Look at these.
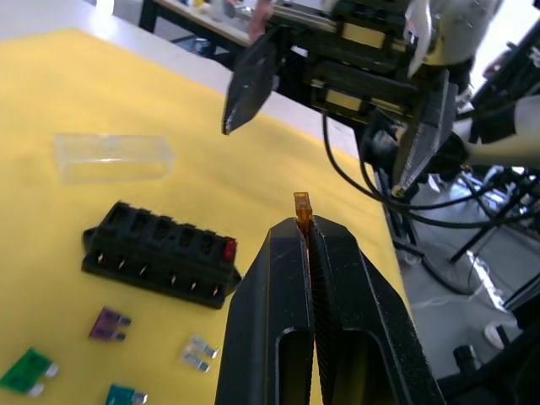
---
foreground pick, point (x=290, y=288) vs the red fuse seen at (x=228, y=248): Point (x=290, y=288)
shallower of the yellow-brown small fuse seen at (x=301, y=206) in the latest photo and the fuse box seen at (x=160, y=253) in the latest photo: The yellow-brown small fuse
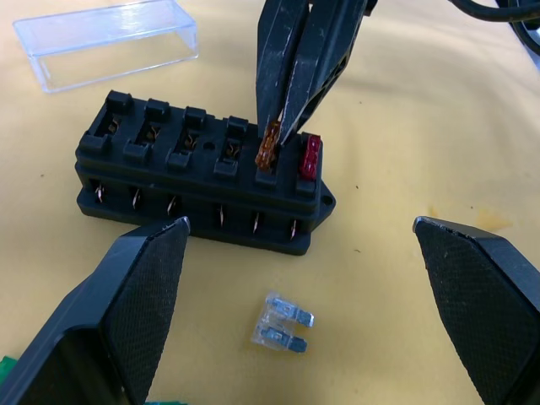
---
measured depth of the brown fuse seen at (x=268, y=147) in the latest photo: 0.12 m
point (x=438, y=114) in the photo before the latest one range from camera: 0.16 m
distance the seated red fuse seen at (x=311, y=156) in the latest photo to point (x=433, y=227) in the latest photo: 0.06 m
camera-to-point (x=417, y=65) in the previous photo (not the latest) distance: 0.16 m
